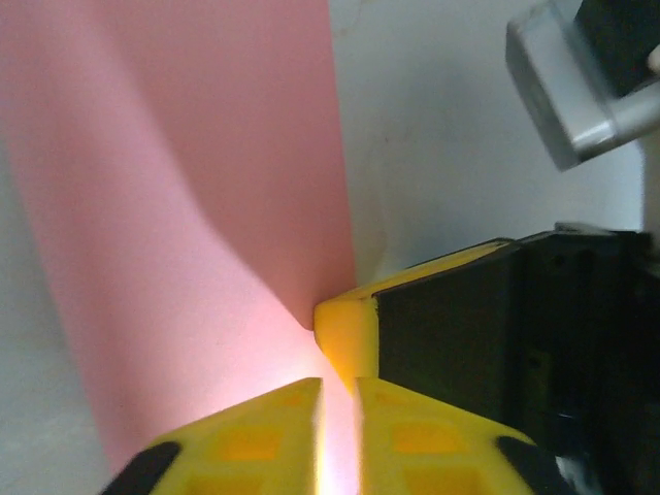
Prompt: Could you estimate how far point (x=461, y=63) is from the camera?
(A) 25.7 centimetres
(B) 15.2 centimetres
Response: B

Prompt: is point (x=153, y=183) closer than 5.2 centimetres to the camera
(A) No
(B) Yes
Response: A

Prompt: In the actual world, point (x=153, y=183) is how far from point (x=139, y=131) (centimetres)?
Response: 1.3 centimetres

